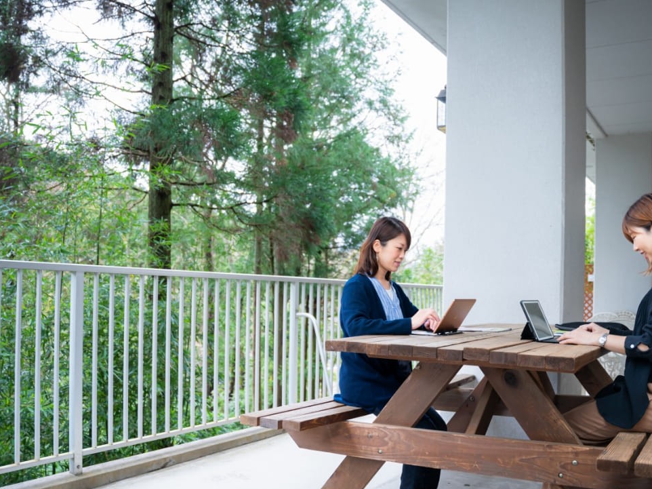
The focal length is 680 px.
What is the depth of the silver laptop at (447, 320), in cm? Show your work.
Edge pixels: (412, 333), (475, 299)
Real size ≈ 31.8 cm
Size in pixels = √((475 - 412)² + (333 - 299)²) = 72 px
Distance from the camera = focal length × real size / size in pixels = 680 × 31.8 / 72 = 300.3 cm
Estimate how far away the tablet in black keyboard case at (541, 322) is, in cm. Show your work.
Edge pixels: (538, 300), (538, 342)
Real size ≈ 17.3 cm
Size in pixels = 342 - 300 = 42 px
Distance from the camera = focal length × real size / size in pixels = 680 × 17.3 / 42 = 280.1 cm
